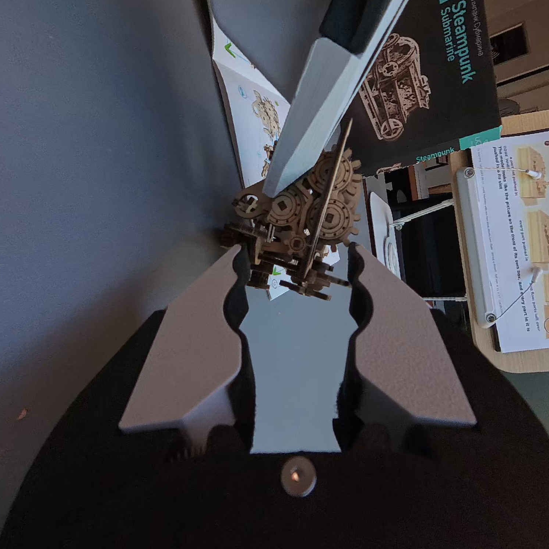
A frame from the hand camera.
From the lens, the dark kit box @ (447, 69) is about 30.2 cm away.
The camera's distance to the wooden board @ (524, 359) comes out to 35.5 cm.
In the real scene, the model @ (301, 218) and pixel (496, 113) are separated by 29.8 cm, point to point.
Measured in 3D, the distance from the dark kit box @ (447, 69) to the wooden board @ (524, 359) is 36.5 cm.
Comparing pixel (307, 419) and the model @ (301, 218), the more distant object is pixel (307, 419).
